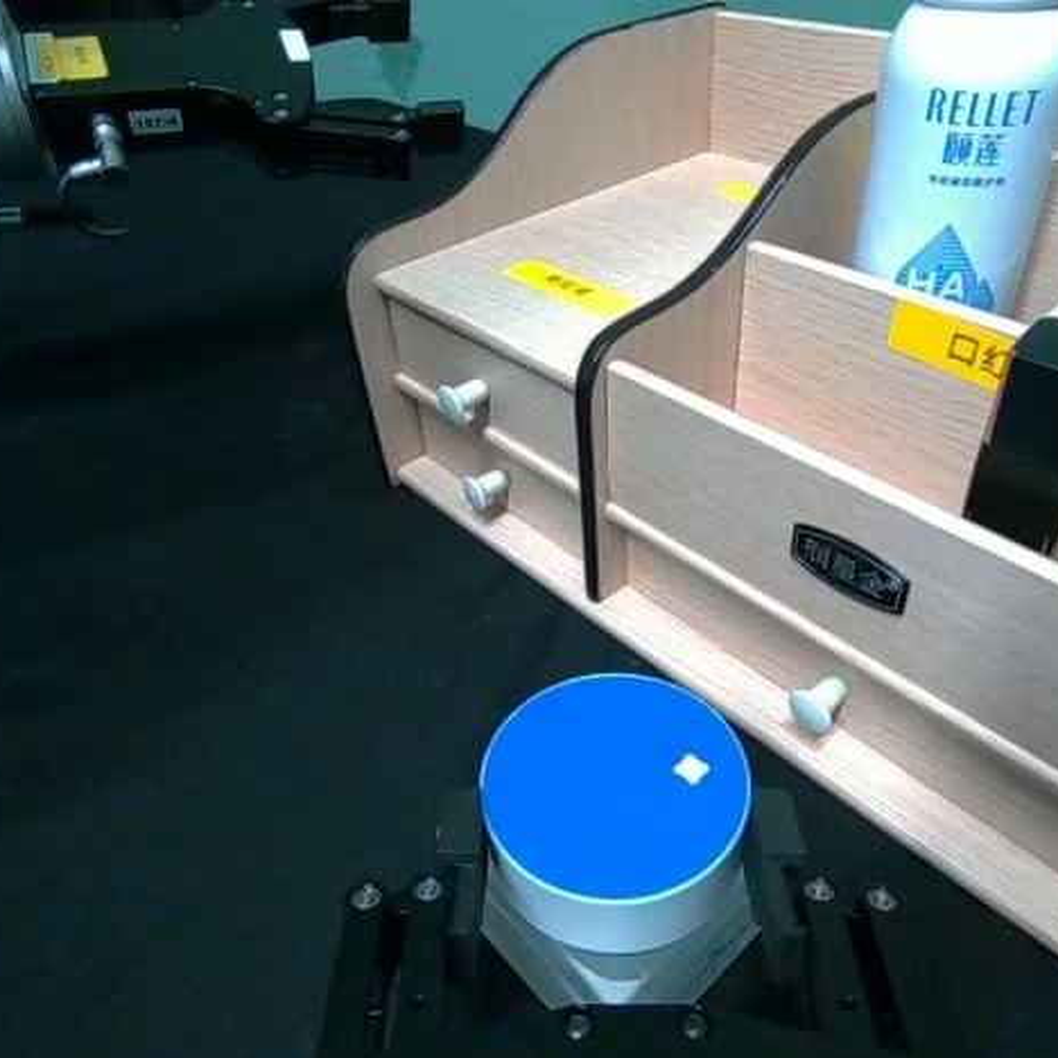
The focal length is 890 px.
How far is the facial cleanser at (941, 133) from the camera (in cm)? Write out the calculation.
Physical span ≈ 4.3 cm
Edge pixels: (873, 115), (1050, 162)
Span in the image = √((1050 - 873)² + (162 - 115)²) = 183 px
Distance from the camera = focal length × physical span / span in the image = 890 × 4.3 / 183 = 20.9 cm
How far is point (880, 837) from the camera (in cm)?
22.4
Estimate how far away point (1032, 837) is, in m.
0.206
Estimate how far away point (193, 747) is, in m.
0.256
